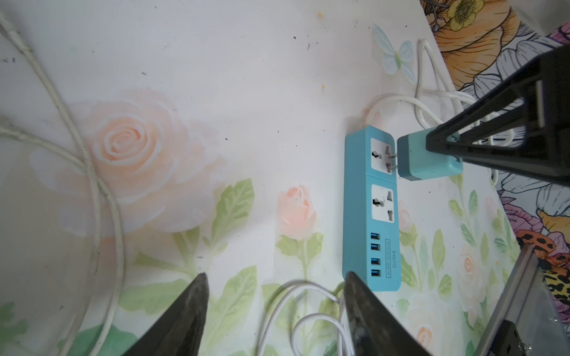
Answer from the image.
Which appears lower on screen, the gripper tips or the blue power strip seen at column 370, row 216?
the gripper tips

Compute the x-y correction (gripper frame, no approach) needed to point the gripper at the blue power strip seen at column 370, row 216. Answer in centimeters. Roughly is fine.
right: 9 cm, down: 4 cm

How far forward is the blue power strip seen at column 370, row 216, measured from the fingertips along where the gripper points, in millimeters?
98 mm

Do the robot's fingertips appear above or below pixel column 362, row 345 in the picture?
above

